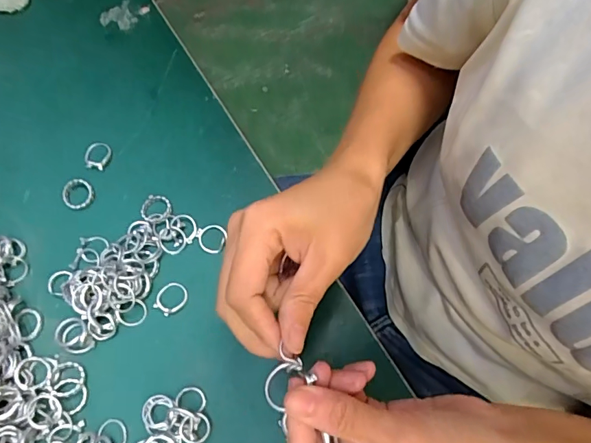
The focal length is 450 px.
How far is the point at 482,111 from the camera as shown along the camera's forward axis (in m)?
0.253

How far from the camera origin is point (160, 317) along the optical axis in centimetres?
33.3

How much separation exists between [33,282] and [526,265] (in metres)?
0.339

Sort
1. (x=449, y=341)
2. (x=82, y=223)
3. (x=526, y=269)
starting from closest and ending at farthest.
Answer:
1. (x=526, y=269)
2. (x=82, y=223)
3. (x=449, y=341)

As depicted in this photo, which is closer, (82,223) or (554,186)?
(554,186)

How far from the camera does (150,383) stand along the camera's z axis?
321mm

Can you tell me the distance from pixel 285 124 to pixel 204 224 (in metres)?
0.880

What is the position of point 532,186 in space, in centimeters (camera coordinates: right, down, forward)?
(12.2, -1.8, 23.2)

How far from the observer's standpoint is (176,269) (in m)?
0.346

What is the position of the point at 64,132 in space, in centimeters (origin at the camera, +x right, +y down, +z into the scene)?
(-19.7, -7.6, 38.7)

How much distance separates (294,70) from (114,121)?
947 millimetres

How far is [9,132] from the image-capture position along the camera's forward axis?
0.391 m

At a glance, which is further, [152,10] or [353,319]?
[152,10]

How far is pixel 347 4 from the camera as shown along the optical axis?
1376 mm

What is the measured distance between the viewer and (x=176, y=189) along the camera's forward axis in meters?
0.365

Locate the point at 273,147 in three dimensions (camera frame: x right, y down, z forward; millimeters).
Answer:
(-56, -188, 1155)

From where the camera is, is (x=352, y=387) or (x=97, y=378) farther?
(x=97, y=378)

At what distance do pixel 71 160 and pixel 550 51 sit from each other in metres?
0.348

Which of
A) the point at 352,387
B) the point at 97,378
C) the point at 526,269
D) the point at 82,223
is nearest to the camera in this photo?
the point at 352,387

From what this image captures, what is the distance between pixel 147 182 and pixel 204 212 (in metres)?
0.055

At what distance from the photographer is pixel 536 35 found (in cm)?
21.8

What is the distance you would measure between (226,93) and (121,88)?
33.11 inches

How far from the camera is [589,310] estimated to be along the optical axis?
222 millimetres
